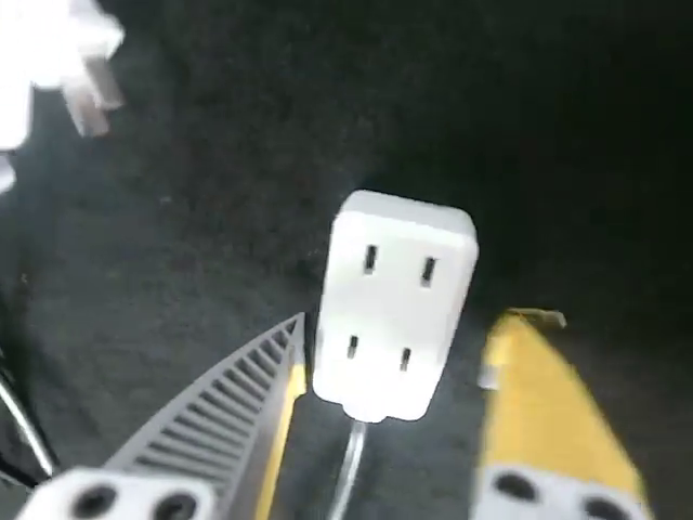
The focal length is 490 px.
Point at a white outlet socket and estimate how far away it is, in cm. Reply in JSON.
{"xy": [395, 304], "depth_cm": 11.1}
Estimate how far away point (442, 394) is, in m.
0.137
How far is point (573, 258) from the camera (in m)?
0.117
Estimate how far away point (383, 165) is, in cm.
12.1
